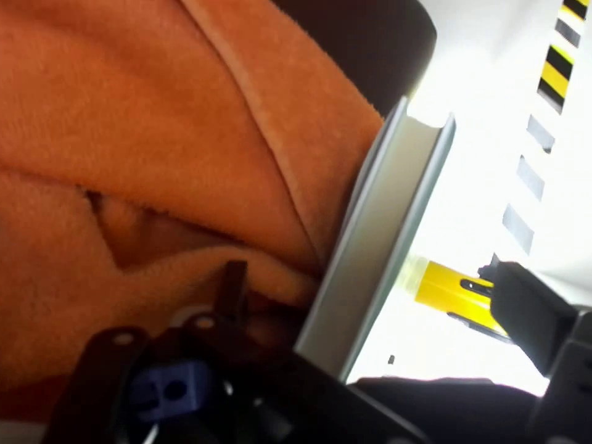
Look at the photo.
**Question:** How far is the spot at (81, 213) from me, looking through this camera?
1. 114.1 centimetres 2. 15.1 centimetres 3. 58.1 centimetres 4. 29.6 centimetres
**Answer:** 2

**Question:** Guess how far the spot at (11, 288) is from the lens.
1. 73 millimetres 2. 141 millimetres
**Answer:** 2

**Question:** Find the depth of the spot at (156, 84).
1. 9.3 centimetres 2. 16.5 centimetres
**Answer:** 2

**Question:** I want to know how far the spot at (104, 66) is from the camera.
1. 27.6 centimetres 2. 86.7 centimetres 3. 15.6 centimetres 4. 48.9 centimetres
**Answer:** 3

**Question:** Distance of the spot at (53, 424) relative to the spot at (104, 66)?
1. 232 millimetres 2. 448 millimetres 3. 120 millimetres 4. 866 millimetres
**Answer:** 3

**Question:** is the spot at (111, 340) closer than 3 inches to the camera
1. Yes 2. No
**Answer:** 2

